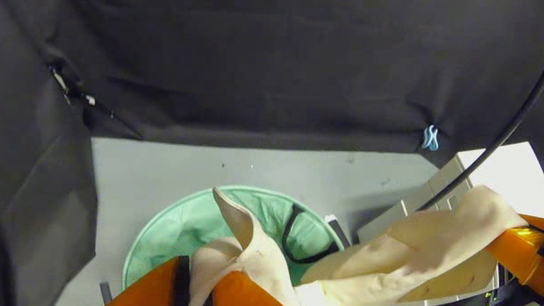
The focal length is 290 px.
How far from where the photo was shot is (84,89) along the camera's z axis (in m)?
0.73

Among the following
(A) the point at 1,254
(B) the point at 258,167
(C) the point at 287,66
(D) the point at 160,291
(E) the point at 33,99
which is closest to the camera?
(D) the point at 160,291

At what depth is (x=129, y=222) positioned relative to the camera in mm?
801

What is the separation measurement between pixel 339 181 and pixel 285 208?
0.59 meters

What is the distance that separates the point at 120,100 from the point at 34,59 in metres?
0.32

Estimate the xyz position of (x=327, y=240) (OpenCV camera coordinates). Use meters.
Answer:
(0.111, 0.182, 0.512)

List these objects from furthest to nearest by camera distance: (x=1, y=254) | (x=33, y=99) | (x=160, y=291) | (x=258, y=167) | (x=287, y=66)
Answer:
(x=258, y=167) > (x=287, y=66) > (x=33, y=99) > (x=1, y=254) > (x=160, y=291)

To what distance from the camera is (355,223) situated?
3.324 feet

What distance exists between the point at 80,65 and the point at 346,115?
0.90 metres

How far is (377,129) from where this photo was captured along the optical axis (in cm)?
110.3

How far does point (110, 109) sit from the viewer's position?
2.734 ft

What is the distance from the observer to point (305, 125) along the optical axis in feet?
3.42

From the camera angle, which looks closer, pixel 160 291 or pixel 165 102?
pixel 160 291

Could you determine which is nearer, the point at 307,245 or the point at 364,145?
the point at 307,245

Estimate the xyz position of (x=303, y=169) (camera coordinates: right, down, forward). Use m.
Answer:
(0.122, 0.069, 1.081)

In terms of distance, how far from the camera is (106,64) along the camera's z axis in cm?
69.1

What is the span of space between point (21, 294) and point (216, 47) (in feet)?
3.15

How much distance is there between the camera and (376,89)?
91.3 centimetres

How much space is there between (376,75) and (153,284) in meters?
0.92

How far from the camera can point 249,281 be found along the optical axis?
133 millimetres

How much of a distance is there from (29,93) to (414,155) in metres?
1.49

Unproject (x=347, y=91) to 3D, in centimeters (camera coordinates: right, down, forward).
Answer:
(26.0, -21.9, 91.6)
